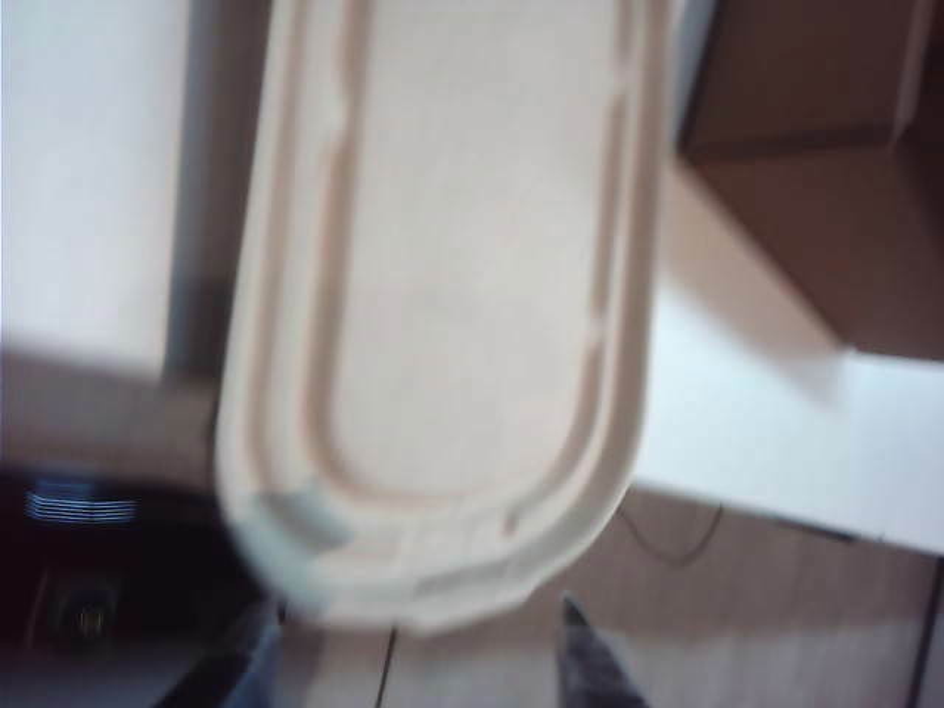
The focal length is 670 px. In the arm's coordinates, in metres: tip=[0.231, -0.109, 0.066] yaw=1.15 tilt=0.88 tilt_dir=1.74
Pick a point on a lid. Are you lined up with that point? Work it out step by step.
Lid: pixel (431, 413)
Going straight down, the gripper lands at: (287, 554)
Error right in the image: about 0.037 m
Error up in the image: about 0.021 m
Image right, in the arm's axes = (cos(yaw), sin(yaw)) = (cos(1.15), sin(1.15)) = (0.408, 0.913)
Image up, in the arm's axes = (-sin(yaw), cos(yaw)) = (-0.913, 0.408)
Move = error right * image right + error up * image up = 0.037 * (0.408, 0.913) + 0.021 * (-0.913, 0.408) = (-0.004, 0.042) m
New position = tip + move = (0.231, -0.109) + (-0.004, 0.042) = (0.227, -0.067) m
Distance to move = sqrt((-0.004)^2 + 0.042^2) = 0.042 m
Lined up (within 0.02 m)? 0.042 >= 0.02, so no
